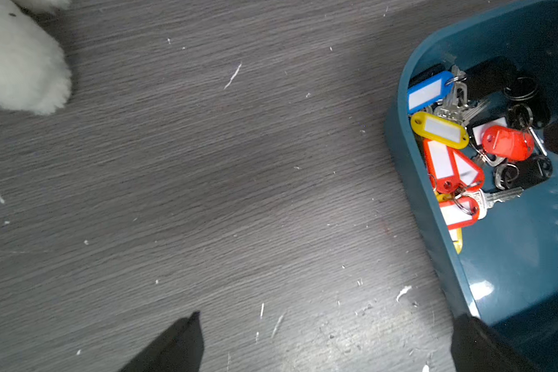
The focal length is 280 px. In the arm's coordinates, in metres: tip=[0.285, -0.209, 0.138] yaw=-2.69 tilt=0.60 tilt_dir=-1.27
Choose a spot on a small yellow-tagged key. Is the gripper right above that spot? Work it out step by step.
Small yellow-tagged key: at (429, 125)
Where the gripper would land: (304, 267)
Error right in the picture ≈ 0.098 m
Error up in the picture ≈ 0.104 m
Picture right, in the arm's axes = (cos(yaw), sin(yaw)) = (cos(-2.69), sin(-2.69)) = (-0.900, -0.436)
Picture up, in the arm's axes = (-sin(yaw), cos(yaw)) = (0.436, -0.900)
Move = error right × picture right + error up × picture up = 0.098 × (-0.900, -0.436) + 0.104 × (0.436, -0.900) = (-0.043, -0.136) m
Goal = tip + move = (0.285, -0.209) + (-0.043, -0.136) = (0.242, -0.345) m
Distance to move = √((-0.043)² + (-0.136)²) = 0.143 m
Lined up (within 0.02 m)? 0.143 ≥ 0.02, so no
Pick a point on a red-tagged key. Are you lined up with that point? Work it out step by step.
Red-tagged key: at (506, 142)
Where the gripper would land: (304, 267)
Error right in the picture ≈ 0.164 m
Error up in the picture ≈ 0.093 m
Picture right, in the arm's axes = (cos(yaw), sin(yaw)) = (cos(-2.69), sin(-2.69)) = (-0.900, -0.436)
Picture up, in the arm's axes = (-sin(yaw), cos(yaw)) = (0.436, -0.900)
Move = error right × picture right + error up × picture up = 0.164 × (-0.900, -0.436) + 0.093 × (0.436, -0.900) = (-0.107, -0.155) m
Goal = tip + move = (0.285, -0.209) + (-0.107, -0.155) = (0.178, -0.364) m
Distance to move = √((-0.107)² + (-0.155)²) = 0.188 m
Lined up (within 0.02 m)? 0.188 ≥ 0.02, so no
